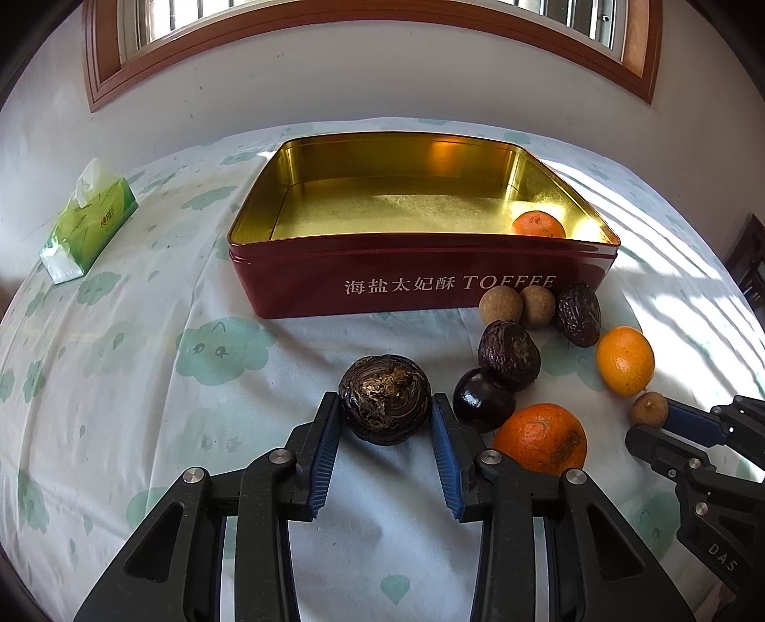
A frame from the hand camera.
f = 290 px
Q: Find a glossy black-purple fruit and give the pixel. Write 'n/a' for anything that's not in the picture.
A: [483, 401]
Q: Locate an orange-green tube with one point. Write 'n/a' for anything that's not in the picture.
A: n/a
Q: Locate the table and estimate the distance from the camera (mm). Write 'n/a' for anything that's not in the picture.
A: [144, 383], 127 mm
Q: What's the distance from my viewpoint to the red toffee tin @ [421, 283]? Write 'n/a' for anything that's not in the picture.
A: Close to 146 mm.
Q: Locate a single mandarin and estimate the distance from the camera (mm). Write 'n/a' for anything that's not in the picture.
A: [539, 225], 170 mm
